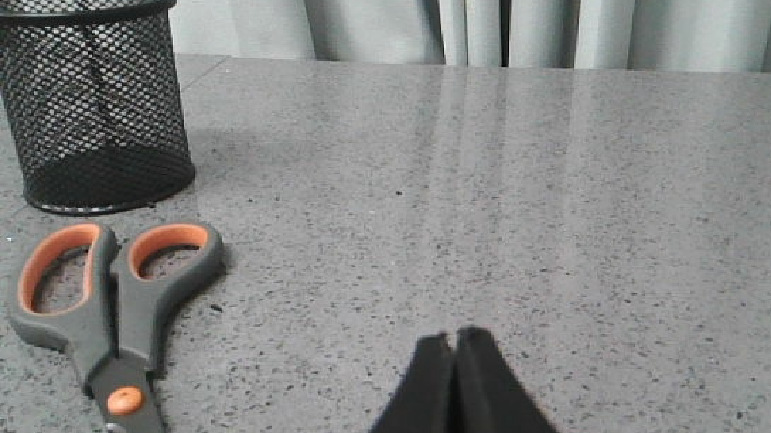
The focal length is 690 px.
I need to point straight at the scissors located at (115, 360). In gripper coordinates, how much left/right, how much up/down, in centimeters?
left: 11.4 centimeters, down: 6.3 centimeters
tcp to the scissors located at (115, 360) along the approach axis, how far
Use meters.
0.103 meters
